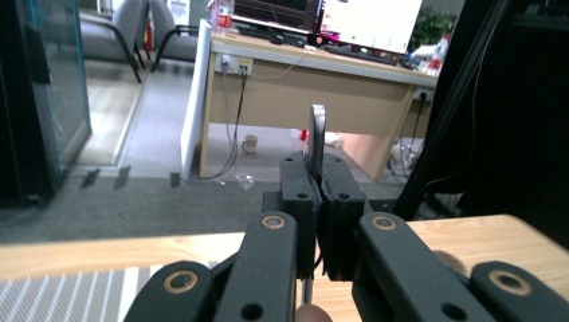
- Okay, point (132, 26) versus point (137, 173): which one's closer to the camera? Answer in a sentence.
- Point (137, 173) is closer to the camera.
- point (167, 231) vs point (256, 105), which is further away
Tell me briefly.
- Probably point (256, 105).
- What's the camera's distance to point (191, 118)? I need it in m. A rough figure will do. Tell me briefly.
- 1.6 m.
